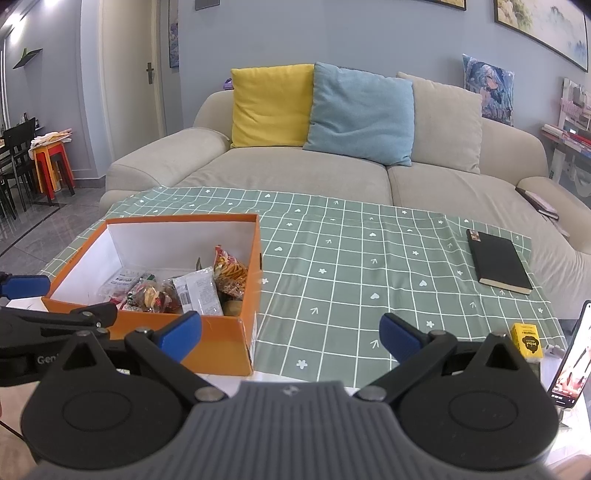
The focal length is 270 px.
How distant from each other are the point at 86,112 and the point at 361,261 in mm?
2446

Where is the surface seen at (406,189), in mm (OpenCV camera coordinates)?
(366, -191, 817)

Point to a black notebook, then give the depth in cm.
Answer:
[498,260], 50.1 cm

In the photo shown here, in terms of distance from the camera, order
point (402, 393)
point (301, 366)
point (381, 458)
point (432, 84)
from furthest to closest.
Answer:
1. point (432, 84)
2. point (301, 366)
3. point (402, 393)
4. point (381, 458)

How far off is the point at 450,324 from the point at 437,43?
1433 mm

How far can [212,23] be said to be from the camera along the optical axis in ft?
3.872

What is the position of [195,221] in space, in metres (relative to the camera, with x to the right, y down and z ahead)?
(-0.158, -0.046, 0.438)

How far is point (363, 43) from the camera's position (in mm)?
1104

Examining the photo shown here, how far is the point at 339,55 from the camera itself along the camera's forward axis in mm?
1173

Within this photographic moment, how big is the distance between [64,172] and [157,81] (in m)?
1.391

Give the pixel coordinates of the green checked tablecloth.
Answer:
(332,258)

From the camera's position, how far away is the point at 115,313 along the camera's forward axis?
0.169 metres

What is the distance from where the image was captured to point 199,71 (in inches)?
53.91

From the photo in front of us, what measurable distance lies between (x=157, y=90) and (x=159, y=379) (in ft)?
10.761

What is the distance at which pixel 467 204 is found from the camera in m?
0.739

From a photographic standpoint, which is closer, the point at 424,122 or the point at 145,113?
the point at 424,122

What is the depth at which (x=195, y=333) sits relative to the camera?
11.9cm

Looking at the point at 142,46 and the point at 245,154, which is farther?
the point at 142,46

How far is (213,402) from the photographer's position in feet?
0.170
